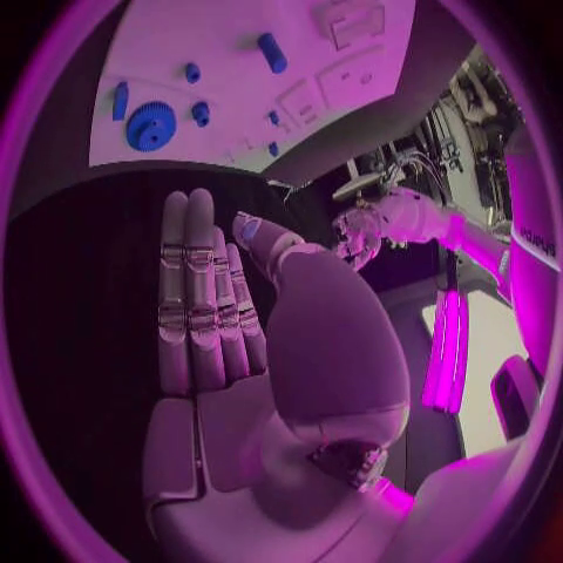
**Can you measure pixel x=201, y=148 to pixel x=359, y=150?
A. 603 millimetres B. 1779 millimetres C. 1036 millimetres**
A

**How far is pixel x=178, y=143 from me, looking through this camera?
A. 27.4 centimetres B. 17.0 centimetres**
B

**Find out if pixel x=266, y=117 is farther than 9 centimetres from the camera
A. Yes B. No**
A

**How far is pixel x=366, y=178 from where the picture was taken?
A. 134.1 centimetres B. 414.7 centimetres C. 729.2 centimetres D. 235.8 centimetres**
A

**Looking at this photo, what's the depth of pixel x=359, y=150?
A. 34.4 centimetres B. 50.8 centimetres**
B

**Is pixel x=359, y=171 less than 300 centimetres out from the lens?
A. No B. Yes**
B

